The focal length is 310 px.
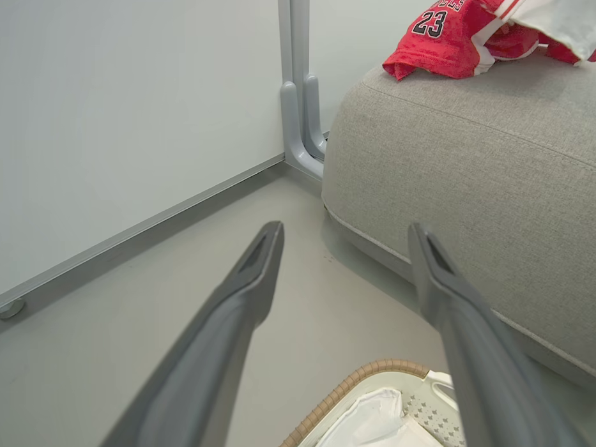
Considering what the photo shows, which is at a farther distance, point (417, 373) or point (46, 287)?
point (46, 287)

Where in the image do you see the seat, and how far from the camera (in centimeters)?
(534, 188), 29.8 centimeters

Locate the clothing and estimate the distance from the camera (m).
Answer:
(439, 39), 0.372 m

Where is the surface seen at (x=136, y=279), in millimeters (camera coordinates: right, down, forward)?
(-239, 84, 495)

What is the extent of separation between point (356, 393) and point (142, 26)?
0.519m

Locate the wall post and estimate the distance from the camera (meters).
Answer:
(298, 92), 0.674 meters

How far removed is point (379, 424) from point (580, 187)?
1.024 ft

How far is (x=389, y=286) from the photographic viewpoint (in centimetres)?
49.3

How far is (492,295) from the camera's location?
1.170 ft

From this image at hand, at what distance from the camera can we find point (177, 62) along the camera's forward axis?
49.6 cm

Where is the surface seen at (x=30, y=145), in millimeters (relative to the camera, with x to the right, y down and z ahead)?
(-327, -96, 418)

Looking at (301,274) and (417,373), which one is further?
(301,274)

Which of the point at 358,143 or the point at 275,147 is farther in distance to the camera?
the point at 275,147

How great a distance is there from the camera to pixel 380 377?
0.302 metres

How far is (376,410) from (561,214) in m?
0.274

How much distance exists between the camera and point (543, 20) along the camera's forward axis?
1.031 ft

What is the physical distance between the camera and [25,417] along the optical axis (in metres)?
0.335

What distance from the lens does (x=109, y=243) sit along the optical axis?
1.815 ft

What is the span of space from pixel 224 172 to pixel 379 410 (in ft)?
1.681

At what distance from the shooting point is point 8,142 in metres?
0.401
